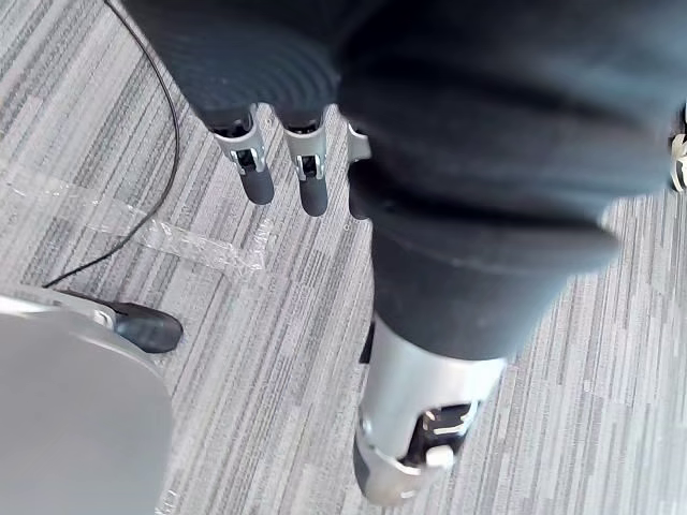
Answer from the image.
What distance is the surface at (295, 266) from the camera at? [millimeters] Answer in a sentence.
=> The surface at (295, 266) appears at a camera distance of 631 millimeters.
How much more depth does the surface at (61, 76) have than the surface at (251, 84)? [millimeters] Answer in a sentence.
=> From the viewpoint, the surface at (61, 76) is farther than the surface at (251, 84) by approximately 431 millimeters.
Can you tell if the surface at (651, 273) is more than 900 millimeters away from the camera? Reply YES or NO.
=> YES.
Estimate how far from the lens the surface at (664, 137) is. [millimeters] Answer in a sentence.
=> The camera sees the surface at (664, 137) at a depth of 42 millimeters.
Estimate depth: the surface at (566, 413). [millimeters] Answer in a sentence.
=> Looking through the camera, the surface at (566, 413) is about 1042 millimeters away.
